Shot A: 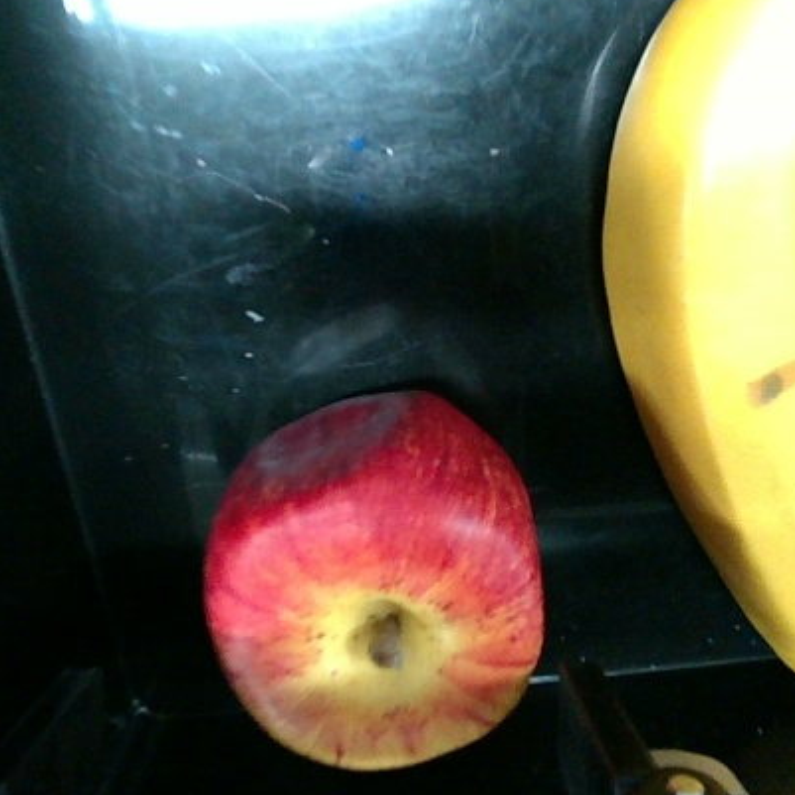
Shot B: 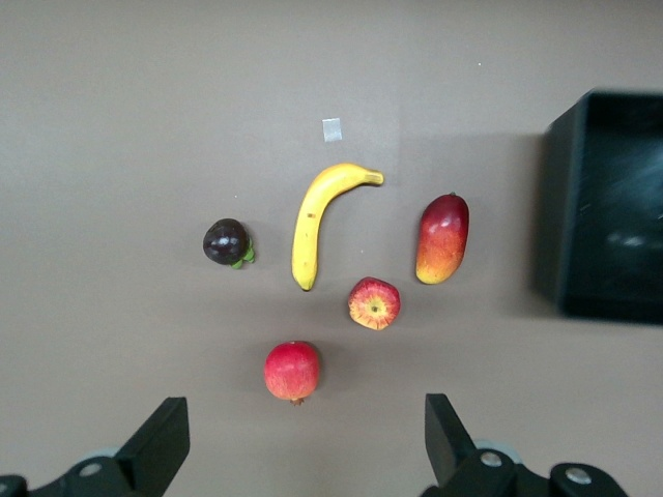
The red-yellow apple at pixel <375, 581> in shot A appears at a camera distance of 134 millimeters.
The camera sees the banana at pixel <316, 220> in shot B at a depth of 532 millimeters.
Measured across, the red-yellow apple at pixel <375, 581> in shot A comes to 64 millimeters.
